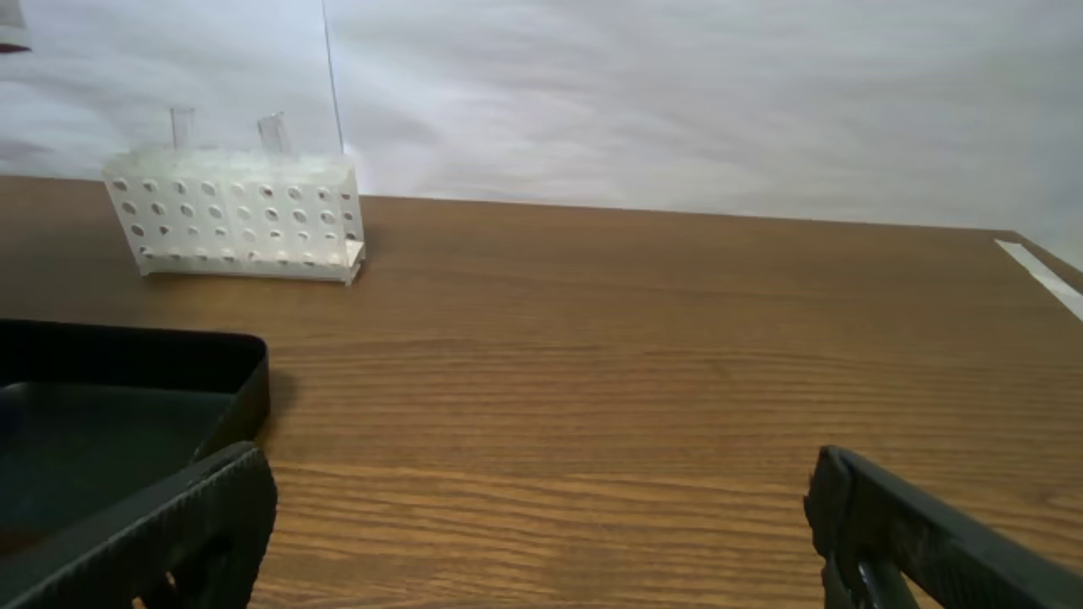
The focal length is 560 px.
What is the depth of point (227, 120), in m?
0.579
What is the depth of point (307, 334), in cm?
40.5
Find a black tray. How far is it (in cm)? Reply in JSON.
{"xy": [126, 398], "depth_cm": 33.7}
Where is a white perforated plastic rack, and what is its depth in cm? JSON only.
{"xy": [227, 212], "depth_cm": 43.5}
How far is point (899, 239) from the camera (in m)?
0.600
